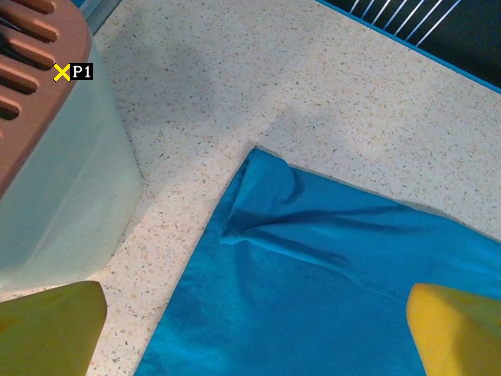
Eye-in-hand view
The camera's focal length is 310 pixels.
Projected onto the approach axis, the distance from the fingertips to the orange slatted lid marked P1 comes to 2 inches.
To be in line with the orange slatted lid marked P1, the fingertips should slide 3 inches to the left.
